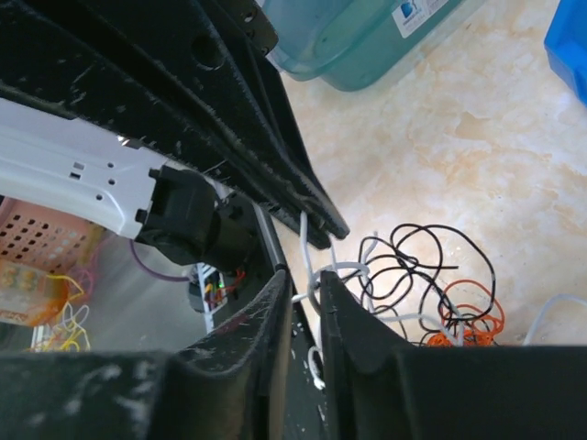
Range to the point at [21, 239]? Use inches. That's 29 in.
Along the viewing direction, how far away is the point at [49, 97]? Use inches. Maybe 4 in.
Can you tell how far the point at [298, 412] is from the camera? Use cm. 37 cm, roughly.
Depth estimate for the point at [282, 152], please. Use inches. It's 5 in away.
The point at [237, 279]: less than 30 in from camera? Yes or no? yes
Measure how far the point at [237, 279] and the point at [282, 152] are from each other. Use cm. About 37 cm.
